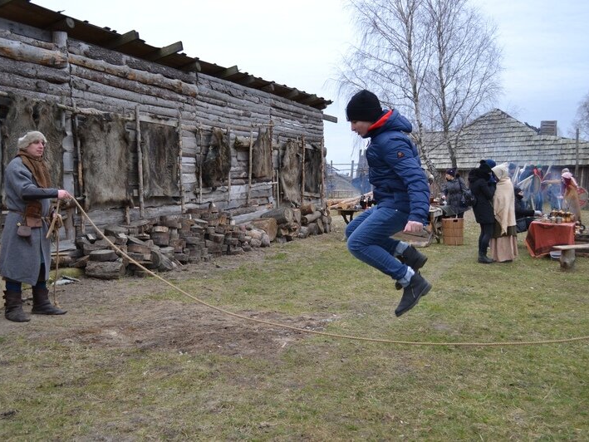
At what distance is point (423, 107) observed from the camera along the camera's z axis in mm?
24232

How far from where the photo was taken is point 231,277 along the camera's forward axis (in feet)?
30.1

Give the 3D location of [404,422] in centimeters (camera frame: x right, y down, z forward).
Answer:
(72, 132, 355)

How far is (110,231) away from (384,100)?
54.7ft

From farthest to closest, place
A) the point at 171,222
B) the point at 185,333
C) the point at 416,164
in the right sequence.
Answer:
the point at 171,222 > the point at 185,333 > the point at 416,164

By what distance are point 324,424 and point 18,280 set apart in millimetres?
3874

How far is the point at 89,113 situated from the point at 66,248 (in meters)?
2.27

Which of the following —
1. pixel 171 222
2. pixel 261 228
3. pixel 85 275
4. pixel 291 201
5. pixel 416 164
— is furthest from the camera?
pixel 291 201

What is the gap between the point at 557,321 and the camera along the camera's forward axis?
20.7 ft

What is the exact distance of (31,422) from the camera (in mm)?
3492

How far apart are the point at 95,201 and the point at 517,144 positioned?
26.0 metres

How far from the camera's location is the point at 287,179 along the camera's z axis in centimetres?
1643

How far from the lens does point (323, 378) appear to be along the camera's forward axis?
4298 mm

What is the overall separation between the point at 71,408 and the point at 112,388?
1.28 ft

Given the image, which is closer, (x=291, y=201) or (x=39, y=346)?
(x=39, y=346)

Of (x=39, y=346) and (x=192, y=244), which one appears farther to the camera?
(x=192, y=244)

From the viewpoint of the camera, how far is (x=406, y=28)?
902 inches

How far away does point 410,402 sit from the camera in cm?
387

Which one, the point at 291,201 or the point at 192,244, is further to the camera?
the point at 291,201

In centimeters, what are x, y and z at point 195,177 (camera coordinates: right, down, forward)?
(-223, -98, 1225)

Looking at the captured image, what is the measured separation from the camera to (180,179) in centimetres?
1150

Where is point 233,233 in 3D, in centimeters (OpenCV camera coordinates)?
(-136, 29, 1220)

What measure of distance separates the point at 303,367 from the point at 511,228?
295 inches
